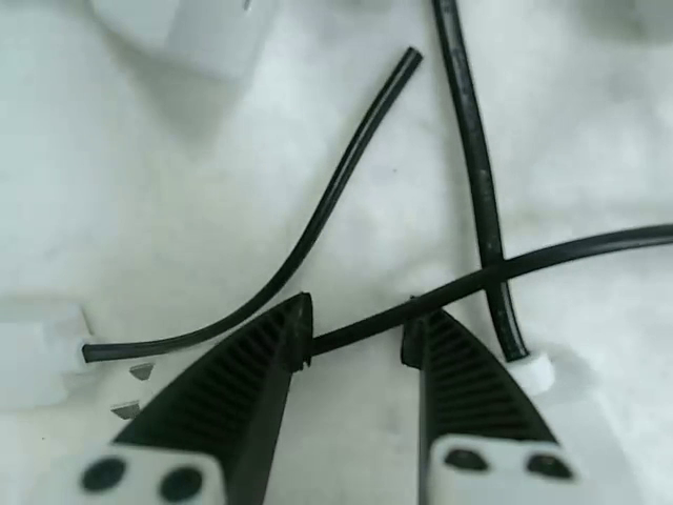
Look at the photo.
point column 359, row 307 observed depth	12.5 cm
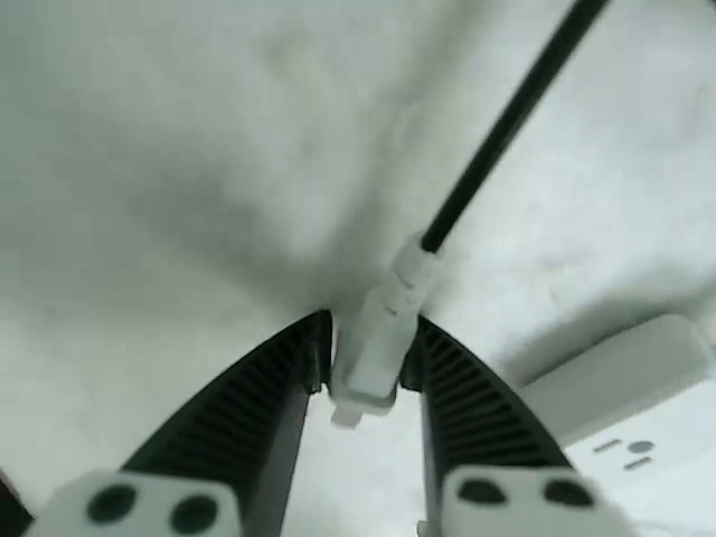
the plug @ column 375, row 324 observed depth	10.7 cm
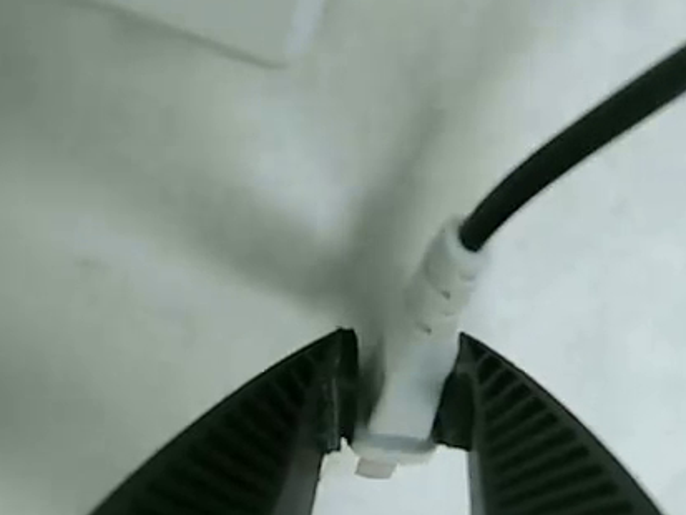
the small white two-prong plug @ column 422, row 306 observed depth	10.6 cm
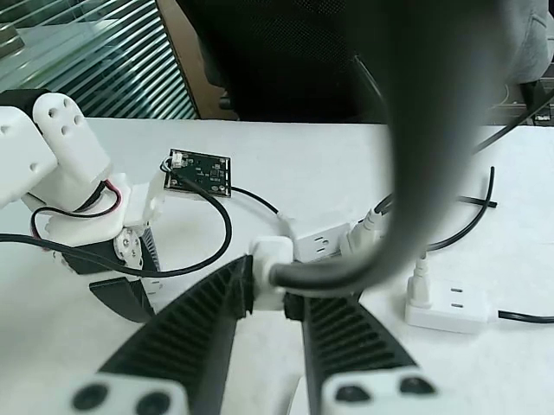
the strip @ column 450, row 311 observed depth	25.3 cm
